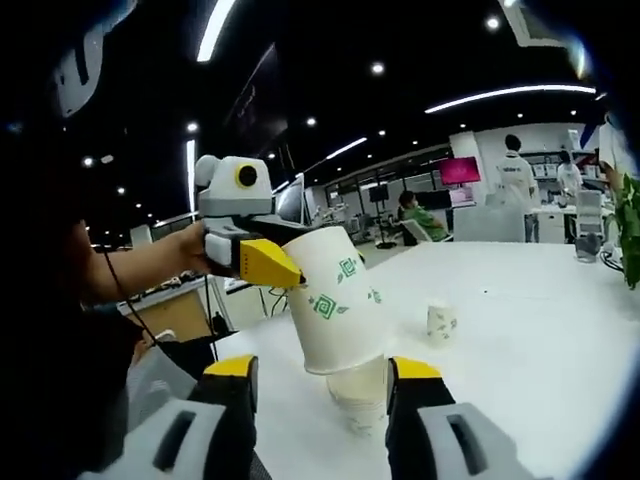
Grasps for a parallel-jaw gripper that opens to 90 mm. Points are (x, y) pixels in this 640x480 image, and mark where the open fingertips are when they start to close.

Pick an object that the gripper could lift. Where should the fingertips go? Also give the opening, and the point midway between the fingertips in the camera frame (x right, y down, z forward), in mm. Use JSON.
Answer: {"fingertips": [[419, 320], [464, 315]], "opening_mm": 88, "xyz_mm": [217, 108, 322]}

